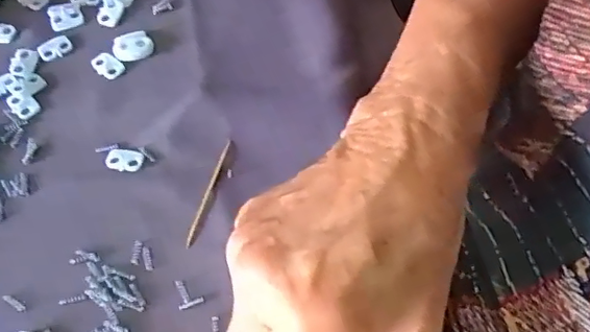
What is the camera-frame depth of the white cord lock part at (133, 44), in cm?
34.1
